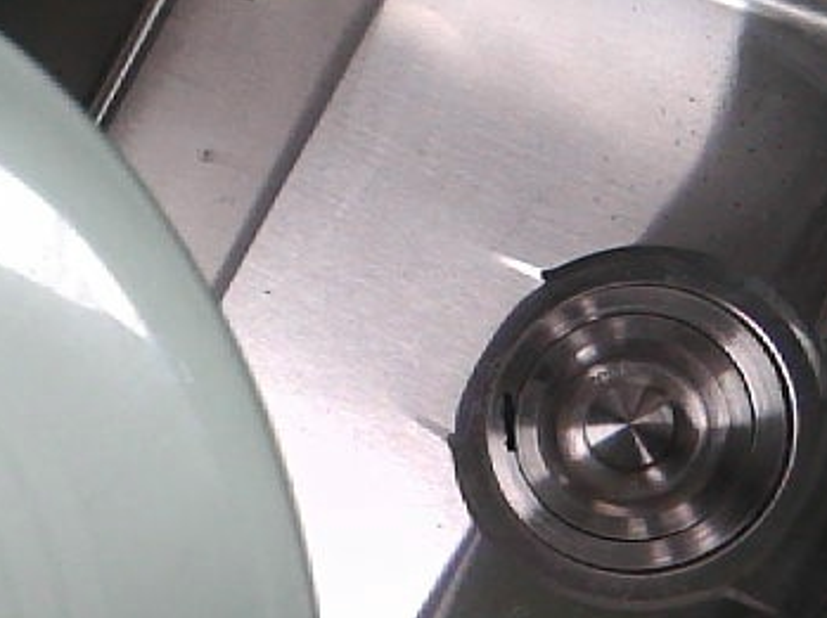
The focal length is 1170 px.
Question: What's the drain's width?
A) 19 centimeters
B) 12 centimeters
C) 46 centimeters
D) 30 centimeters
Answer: B) 12 centimeters

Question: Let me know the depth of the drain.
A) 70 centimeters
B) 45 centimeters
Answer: B) 45 centimeters

